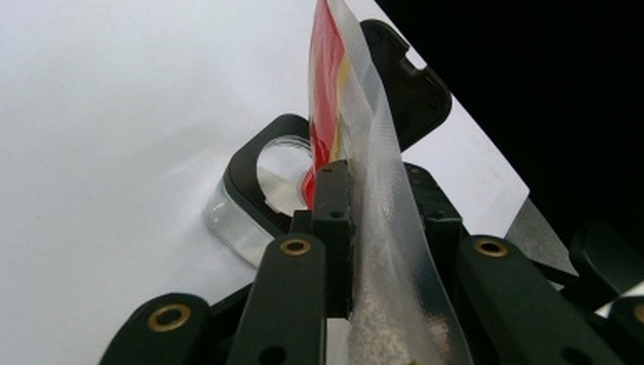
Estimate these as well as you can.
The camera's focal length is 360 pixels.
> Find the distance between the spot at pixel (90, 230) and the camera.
236 mm
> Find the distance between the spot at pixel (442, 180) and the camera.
402 mm
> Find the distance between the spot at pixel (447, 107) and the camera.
197 mm
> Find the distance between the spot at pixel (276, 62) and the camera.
362 mm
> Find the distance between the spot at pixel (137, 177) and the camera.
261 mm
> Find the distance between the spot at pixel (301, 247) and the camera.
78 mm
